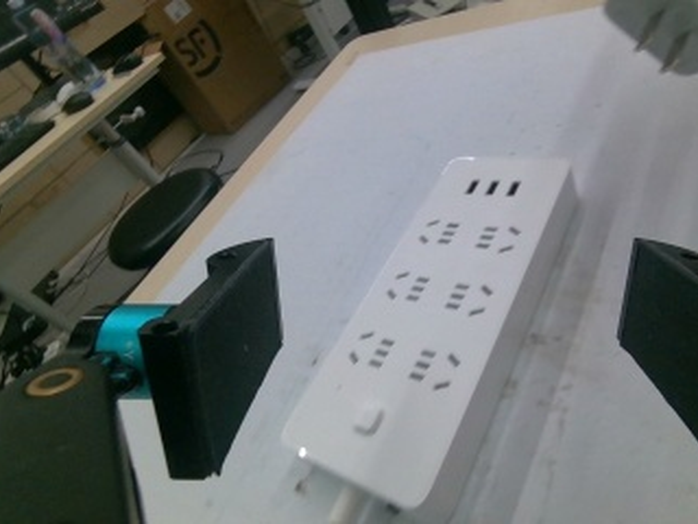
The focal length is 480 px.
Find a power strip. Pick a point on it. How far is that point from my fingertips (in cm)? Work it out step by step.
Where the fingertips would meet: at (448, 293), depth ≈ 11.4 cm
Power strip: at (389, 420), depth ≈ 21.6 cm
Ahead = object depth − fingertip depth = 21.6 − 11.4 = 10.2 cm
Right of the fingertips ≈ -1.8 cm
Down from the fingertips ≈ 6.5 cm
Total distance = √(ahead² + right² + down²) = √(10.2² + (-1.8)² + 6.5²) = 12.2 cm
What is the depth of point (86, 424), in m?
0.055
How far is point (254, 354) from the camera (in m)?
0.092
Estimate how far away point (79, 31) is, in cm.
211.6
